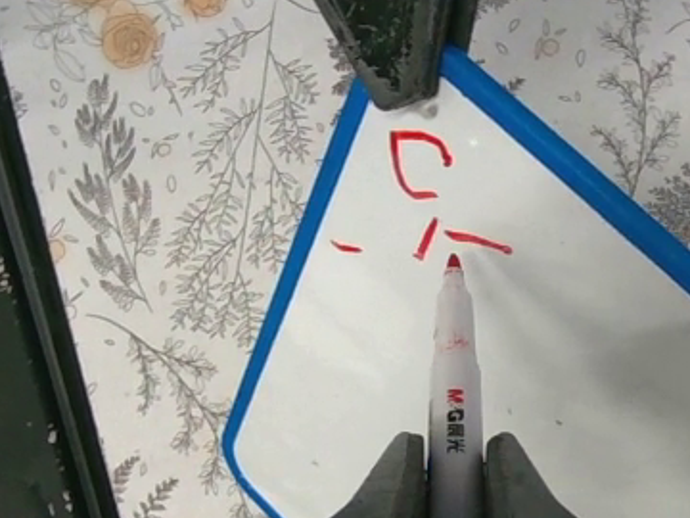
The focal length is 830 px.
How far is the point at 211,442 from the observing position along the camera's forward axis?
0.360 metres

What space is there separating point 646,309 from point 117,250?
27.4cm

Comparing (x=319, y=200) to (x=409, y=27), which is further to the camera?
(x=319, y=200)

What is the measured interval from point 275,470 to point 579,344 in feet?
0.506

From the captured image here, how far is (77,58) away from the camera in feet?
1.360

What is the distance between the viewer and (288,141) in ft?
1.259

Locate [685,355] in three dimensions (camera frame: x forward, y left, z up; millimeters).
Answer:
(170, -73, -21)

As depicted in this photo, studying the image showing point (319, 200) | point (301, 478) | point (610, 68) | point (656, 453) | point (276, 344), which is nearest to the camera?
point (656, 453)

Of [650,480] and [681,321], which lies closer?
[681,321]

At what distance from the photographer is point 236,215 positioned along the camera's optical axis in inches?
15.00

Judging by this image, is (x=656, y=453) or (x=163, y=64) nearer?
(x=656, y=453)

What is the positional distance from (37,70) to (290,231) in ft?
0.479

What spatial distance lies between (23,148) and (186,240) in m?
0.092

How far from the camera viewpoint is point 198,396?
0.366m

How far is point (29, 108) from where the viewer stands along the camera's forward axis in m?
0.414

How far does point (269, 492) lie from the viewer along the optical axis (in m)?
0.316

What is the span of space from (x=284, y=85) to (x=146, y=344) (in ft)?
0.429

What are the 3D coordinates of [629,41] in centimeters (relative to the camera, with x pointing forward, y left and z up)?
(36.1, -12.5, 9.5)

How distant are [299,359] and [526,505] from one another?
0.543ft

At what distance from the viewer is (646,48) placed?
1.178ft

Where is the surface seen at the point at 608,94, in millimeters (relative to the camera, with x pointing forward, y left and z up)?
(358, -115, 71)

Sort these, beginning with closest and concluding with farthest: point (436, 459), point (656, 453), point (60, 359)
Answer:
1. point (436, 459)
2. point (656, 453)
3. point (60, 359)

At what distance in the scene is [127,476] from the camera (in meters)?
0.364
